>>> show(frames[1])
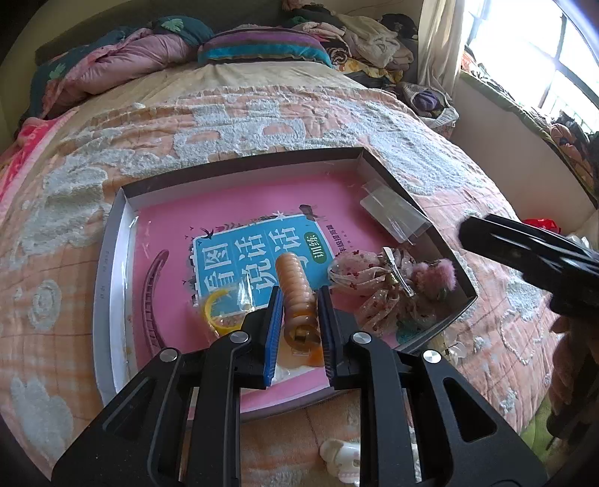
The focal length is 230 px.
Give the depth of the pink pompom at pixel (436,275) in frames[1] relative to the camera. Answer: Roughly 16.5 centimeters
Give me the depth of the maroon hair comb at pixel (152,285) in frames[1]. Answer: Roughly 14.7 centimeters
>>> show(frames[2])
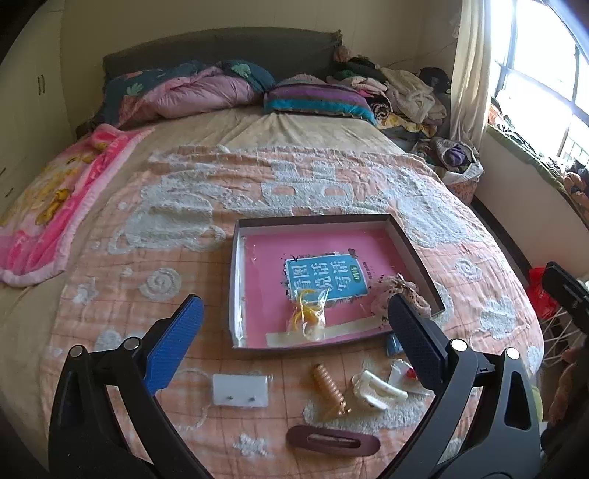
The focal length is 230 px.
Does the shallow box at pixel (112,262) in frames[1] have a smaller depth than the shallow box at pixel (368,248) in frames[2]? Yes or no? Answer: Yes
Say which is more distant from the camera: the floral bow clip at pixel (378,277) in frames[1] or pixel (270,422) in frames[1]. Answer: The floral bow clip at pixel (378,277) in frames[1]
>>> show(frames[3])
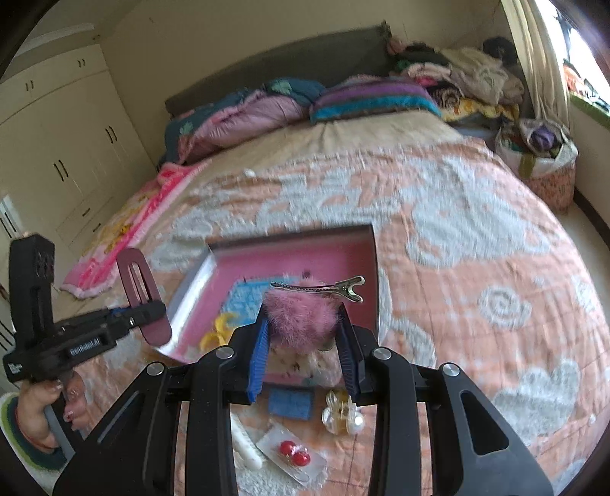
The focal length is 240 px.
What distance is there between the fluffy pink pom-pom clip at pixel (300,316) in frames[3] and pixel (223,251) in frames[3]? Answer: Roughly 35.1 centimeters
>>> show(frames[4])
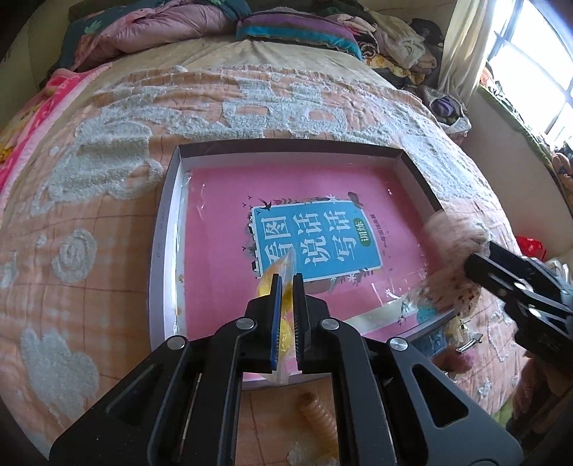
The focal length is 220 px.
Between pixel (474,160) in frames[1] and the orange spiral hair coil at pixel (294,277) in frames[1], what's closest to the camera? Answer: The orange spiral hair coil at pixel (294,277) in frames[1]
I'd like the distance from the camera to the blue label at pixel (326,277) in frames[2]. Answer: Roughly 34.8 centimeters
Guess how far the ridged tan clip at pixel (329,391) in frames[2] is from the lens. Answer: Roughly 21.6 centimeters
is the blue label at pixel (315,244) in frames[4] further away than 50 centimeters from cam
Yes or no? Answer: No
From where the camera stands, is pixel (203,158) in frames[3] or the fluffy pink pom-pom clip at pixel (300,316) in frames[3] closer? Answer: The fluffy pink pom-pom clip at pixel (300,316) in frames[3]
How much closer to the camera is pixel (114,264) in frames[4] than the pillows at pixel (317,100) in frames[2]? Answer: 85.2 centimeters
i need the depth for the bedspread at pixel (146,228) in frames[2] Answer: Roughly 39.6 centimeters
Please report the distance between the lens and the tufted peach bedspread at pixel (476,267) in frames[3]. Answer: Roughly 25.0 centimeters
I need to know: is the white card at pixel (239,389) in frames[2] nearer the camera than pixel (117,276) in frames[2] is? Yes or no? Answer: Yes
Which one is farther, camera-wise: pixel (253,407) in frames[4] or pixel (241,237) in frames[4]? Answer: Pixel (241,237) in frames[4]
